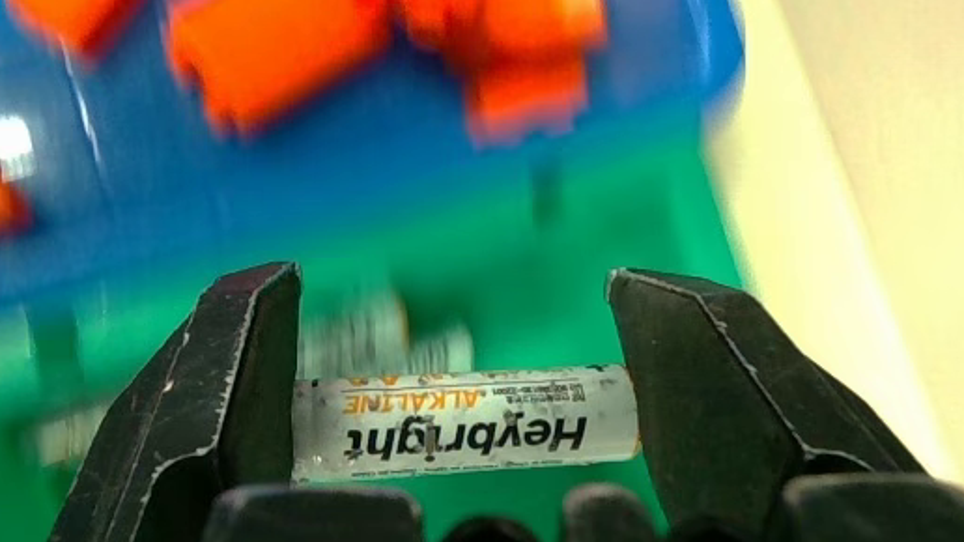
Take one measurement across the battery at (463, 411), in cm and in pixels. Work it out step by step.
Actual span ≈ 1.3 cm
Edge pixels: (462, 373), (467, 471)
Span in the image = √((467 - 462)² + (471 - 373)²) = 98 px
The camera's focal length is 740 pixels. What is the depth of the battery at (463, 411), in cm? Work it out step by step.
Depth = focal length × actual span / span in the image = 740 × 1.3 / 98 = 9.8 cm
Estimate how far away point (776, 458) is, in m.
0.064
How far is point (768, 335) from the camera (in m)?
0.073
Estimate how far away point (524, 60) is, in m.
0.176
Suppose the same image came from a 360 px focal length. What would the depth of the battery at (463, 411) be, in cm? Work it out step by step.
Depth = focal length × actual span / span in the image = 360 × 1.3 / 98 = 4.8 cm
